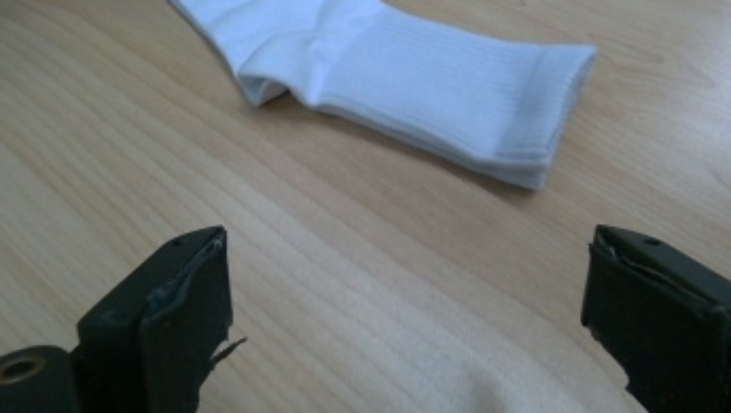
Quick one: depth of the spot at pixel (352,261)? It's 171 millimeters away.
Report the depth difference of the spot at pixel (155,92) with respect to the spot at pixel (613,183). by 39 millimeters
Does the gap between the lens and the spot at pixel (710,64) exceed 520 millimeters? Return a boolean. false
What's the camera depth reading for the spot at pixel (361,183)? That's 190 millimeters.
